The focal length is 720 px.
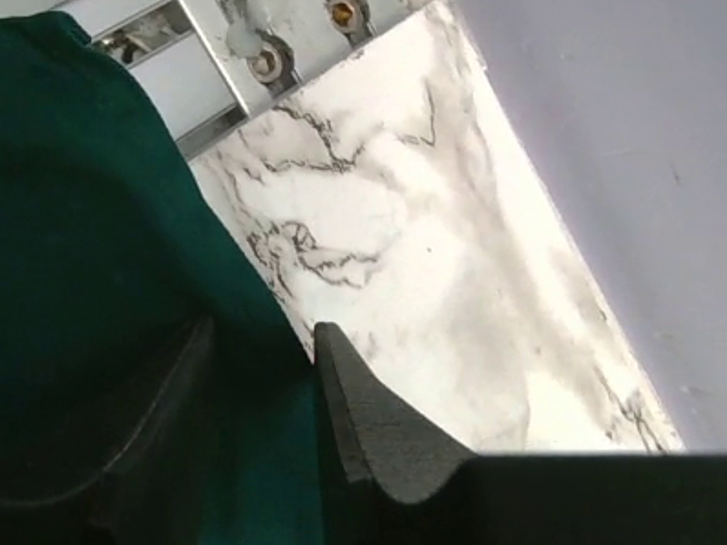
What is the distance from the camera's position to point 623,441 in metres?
0.23

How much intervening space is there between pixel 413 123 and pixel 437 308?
48mm

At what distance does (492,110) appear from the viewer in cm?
20.1

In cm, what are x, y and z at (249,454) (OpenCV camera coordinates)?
(-2.4, 3.8, 14.8)

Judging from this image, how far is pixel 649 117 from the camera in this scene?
0.637 ft

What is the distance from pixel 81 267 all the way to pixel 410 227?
8.4cm

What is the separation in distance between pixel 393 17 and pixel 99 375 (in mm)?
125

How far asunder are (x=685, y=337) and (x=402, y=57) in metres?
0.13

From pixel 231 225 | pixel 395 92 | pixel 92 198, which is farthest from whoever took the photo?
pixel 395 92

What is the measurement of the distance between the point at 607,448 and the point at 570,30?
124 millimetres

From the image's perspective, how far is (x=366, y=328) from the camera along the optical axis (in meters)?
0.18

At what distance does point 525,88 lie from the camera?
20.8cm

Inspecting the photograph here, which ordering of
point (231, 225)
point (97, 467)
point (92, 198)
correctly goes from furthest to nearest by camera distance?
point (231, 225), point (92, 198), point (97, 467)

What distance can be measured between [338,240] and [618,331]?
4.18 inches

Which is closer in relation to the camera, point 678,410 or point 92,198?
point 92,198

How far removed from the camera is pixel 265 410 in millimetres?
149

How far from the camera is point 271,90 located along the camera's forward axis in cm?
17.5

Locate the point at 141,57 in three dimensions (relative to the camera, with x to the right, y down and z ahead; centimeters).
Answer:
(-5.2, -5.0, 16.0)

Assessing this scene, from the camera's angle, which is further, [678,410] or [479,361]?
[678,410]

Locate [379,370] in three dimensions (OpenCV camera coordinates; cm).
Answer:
(0.3, 2.4, 17.8)

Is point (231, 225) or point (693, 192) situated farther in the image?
point (693, 192)

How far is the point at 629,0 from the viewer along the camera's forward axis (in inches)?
7.00

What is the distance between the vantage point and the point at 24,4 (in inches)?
6.46
